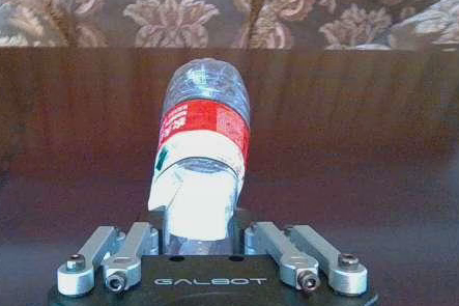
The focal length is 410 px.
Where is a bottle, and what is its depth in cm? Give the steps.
Pixel: (203, 133)
Opposite edges: (157, 151), (245, 164)
Size in pixels = √((245 - 157)² + (164 - 151)²) = 89 px
Real size ≈ 5.1 cm
Depth = focal length × real size / size in pixels = 410 × 5.1 / 89 = 23.5 cm
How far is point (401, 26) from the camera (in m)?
1.317
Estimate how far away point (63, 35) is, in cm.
131.9
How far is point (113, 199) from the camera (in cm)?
28.5
